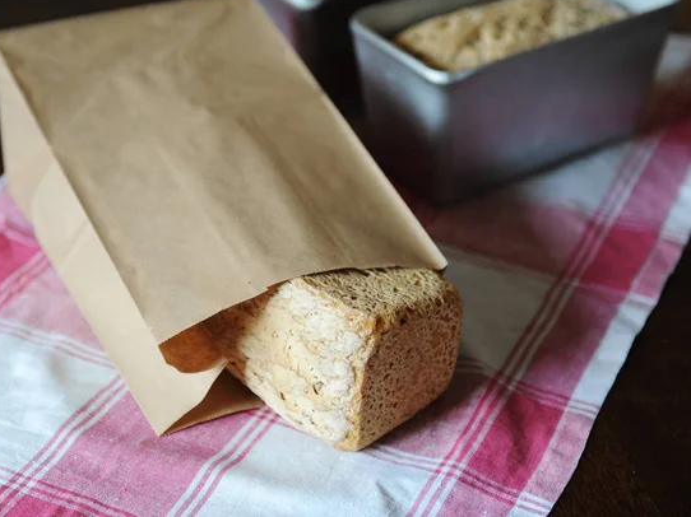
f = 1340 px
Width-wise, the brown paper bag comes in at 225 mm.
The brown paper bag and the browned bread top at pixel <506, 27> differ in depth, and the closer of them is the brown paper bag.
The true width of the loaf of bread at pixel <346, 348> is 115 mm.
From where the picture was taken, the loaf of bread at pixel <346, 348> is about 836 mm away.
